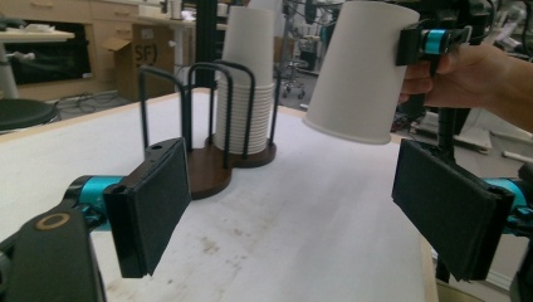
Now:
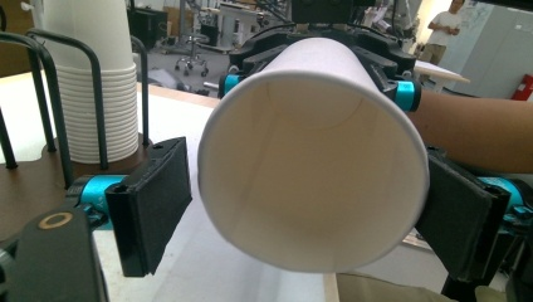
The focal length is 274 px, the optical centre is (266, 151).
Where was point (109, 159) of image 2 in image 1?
[249, 152]
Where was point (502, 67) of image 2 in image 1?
out of view
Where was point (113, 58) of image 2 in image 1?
[262, 78]
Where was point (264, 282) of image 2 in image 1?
[369, 255]
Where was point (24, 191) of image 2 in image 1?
[199, 166]
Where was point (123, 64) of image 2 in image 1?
[267, 83]
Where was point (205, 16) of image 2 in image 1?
[305, 43]
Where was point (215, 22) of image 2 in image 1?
[314, 48]
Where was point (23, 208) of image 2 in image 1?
[201, 176]
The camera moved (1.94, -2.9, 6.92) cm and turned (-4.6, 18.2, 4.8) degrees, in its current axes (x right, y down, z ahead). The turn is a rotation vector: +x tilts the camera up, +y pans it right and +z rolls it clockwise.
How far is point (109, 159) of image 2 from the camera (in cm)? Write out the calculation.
Same point in image 1: (249, 152)
Lens distortion: small
With the camera's turn undone = (249, 152) rotated by (4.6, -18.2, -4.8) degrees = (156, 134)
Parallax in x = 156 − 109 = 47 px
Pixels from centre = 156 − 266 = -110 px
Depth = (focal length × move right − pixels from centre × move ahead) / parallax = (274 × 1.94 − (-110) × 6.92) / 47 = (531.56 − (-761.2)) / 47 = 1292.76 / 47 = 27.5 cm
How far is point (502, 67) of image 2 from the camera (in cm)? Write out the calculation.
Same point in image 1: out of view, so can't triangulate
Depth ≈ 295.8 cm
